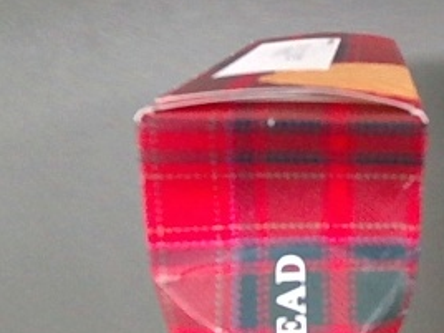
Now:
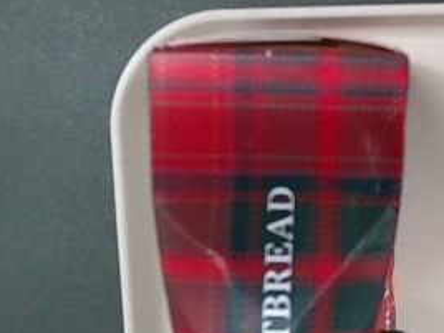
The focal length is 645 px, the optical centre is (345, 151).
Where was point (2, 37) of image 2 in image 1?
out of view
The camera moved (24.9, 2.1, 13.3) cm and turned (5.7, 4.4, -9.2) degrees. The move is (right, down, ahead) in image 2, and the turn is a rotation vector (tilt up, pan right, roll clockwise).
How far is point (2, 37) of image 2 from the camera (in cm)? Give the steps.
Same point in image 1: out of view, so can't triangulate
Depth by eye ≈ 20.0 cm
